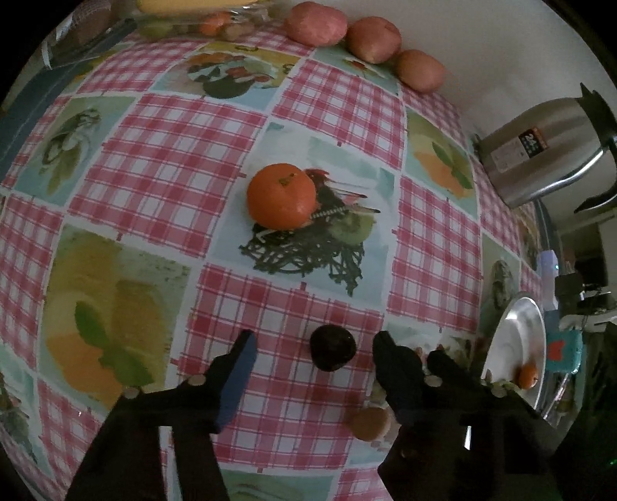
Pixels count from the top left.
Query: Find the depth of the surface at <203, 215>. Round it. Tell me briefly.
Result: The surface at <203, 215> sits about 13 cm away.
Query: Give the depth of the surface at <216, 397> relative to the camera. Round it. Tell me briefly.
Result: 6 cm.
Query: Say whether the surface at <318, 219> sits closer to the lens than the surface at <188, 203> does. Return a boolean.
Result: false
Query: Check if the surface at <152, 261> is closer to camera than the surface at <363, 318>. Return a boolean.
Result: true
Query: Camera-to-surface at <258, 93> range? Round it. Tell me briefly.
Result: I'd say 16 cm.
